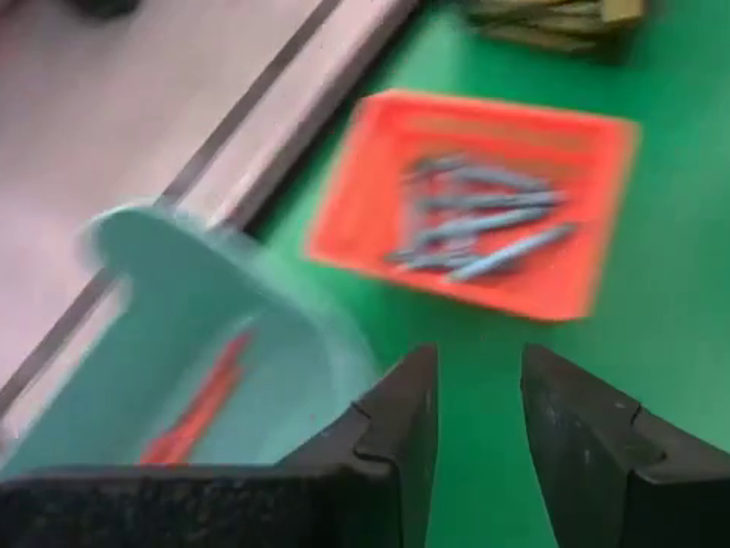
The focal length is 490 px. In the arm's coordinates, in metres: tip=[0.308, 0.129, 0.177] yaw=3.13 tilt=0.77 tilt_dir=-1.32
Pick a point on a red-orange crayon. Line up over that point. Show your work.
Red-orange crayon: pixel (206, 407)
Spot straight below the gripper: (533, 433)
Error right in the image ≈ -0.207 m
Error up in the image ≈ 0.019 m
Image right, in the arm's axes = (cos(yaw), sin(yaw)) = (cos(3.13), sin(3.13)) = (-1.000, 0.012)
Image up, in the arm's axes = (-sin(yaw), cos(yaw)) = (-0.012, -1.000)
Move = error right · image right + error up · image up = -0.207 · (-1.000, 0.012) + 0.019 · (-0.012, -1.000) = (0.207, -0.021) m
Goal = tip + move = (0.308, 0.129) + (0.207, -0.021) = (0.515, 0.108) m
Length of the move = √(0.207² + (-0.021)²) = 0.208 m
Lined up before the move (within 0.02 m)? 0.208 ≥ 0.02, so no
